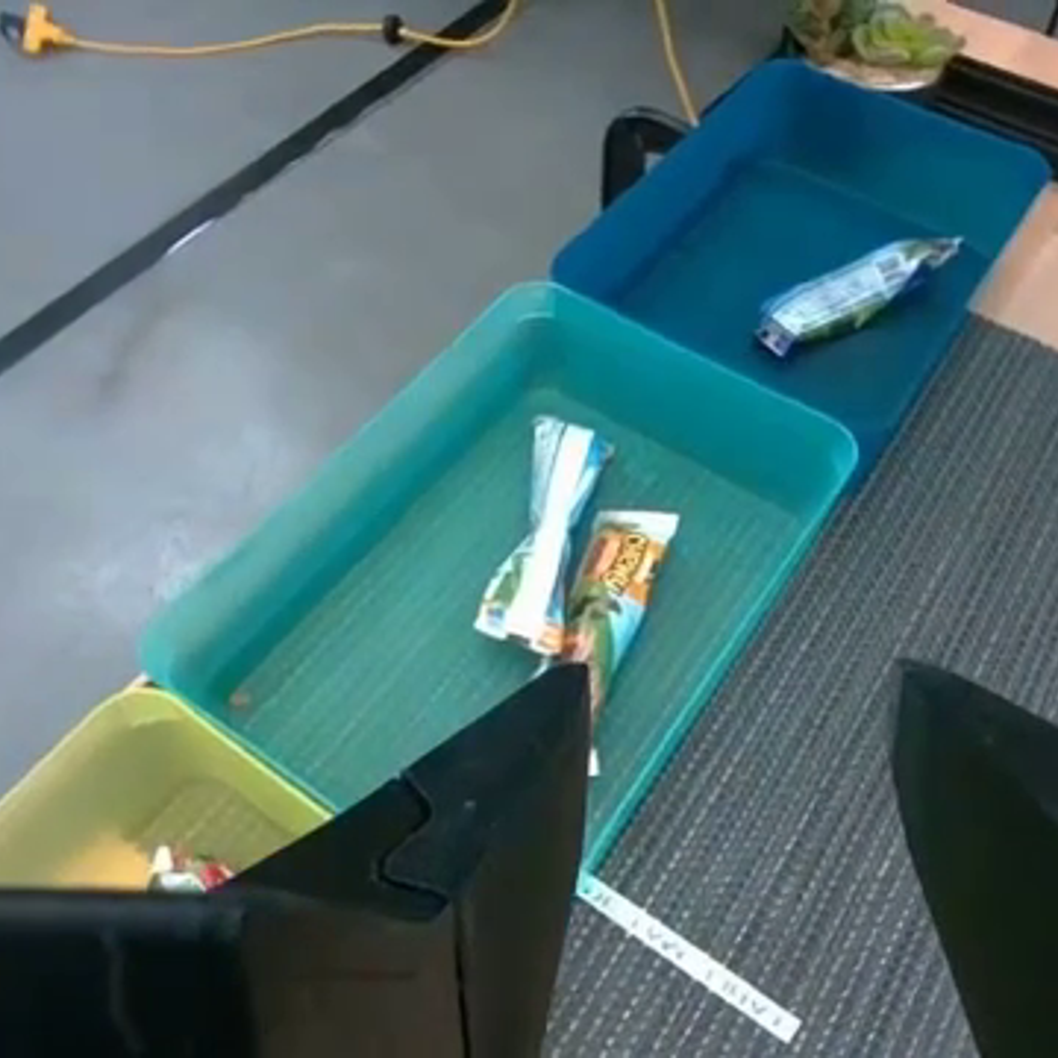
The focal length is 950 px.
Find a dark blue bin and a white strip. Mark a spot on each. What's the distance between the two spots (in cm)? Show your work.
Dark blue bin: pixel (824, 171), depth ~ 62.6 cm
White strip: pixel (653, 936), depth ~ 36.2 cm
Gap across the image ~ 41.2 cm
Depth gap = 62.6 - 36.2 = 26.4 cm
Straight-line distance = sqrt(gap across the image**2 + depth gap**2) = sqrt(41.2**2 + 26.4**2) = 48.9 cm
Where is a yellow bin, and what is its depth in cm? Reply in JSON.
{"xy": [142, 783], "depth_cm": 36.1}
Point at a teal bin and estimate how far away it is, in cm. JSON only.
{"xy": [318, 648], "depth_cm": 42.0}
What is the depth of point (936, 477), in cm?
49.5
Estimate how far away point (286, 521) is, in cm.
39.1
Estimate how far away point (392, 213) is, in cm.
185.4
